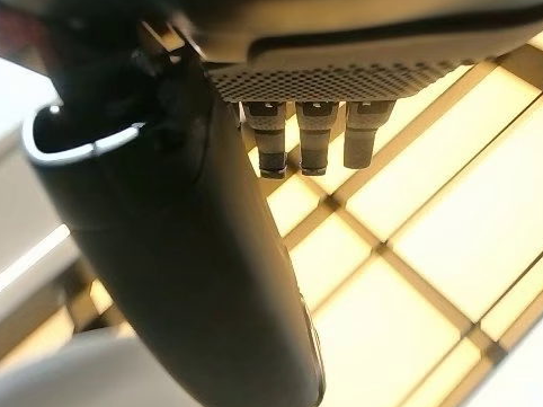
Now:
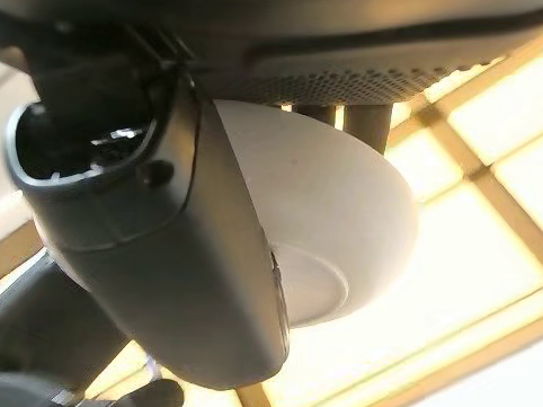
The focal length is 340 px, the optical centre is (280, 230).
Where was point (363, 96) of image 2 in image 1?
on the gripper
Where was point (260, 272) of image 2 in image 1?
moved
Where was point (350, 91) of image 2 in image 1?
on the gripper
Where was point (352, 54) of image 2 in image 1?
on the gripper
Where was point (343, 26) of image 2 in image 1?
on the gripper
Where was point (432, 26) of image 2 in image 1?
on the gripper
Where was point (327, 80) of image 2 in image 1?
on the gripper
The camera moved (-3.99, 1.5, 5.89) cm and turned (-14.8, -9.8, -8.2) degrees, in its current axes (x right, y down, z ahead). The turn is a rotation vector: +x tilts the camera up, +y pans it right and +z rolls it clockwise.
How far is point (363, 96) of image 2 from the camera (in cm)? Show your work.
Same point in image 1: it moves with the camera, so can't triangulate
Estimated depth ≈ 7.6 cm
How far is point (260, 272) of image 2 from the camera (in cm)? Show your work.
Same point in image 1: it moved, so can't triangulate
Estimated depth ≈ 8.7 cm
